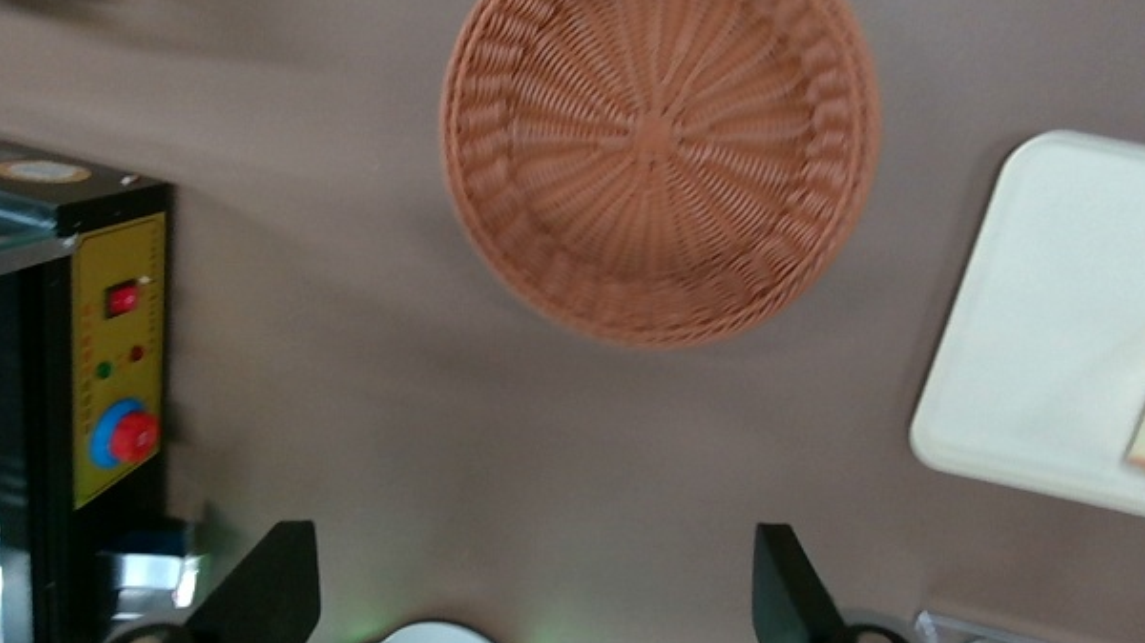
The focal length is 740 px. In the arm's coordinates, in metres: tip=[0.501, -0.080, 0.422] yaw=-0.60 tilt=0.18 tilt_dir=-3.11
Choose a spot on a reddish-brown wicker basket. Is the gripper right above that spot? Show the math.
Reddish-brown wicker basket: at (661, 105)
Spot straight below the gripper: (658, 218)
Gap right in the image ≈ 0.000 m
Gap up in the image ≈ 0.083 m
Image right, in the arm's axes = (cos(yaw), sin(yaw)) = (cos(-0.60), sin(-0.60)) = (0.825, -0.565)
Image up, in the arm's axes = (-sin(yaw), cos(yaw)) = (0.565, 0.825)
Move = gap right × image right + gap up × image up = 0.000 × (0.825, -0.565) + 0.083 × (0.565, 0.825) = (0.047, 0.068) m
Goal = tip + move = (0.501, -0.080) + (0.047, 0.068) = (0.548, -0.012) m
Distance to move = √(0.047² + 0.068²) = 0.083 m
Lined up (within 0.02 m)? 0.083 ≥ 0.02, so no
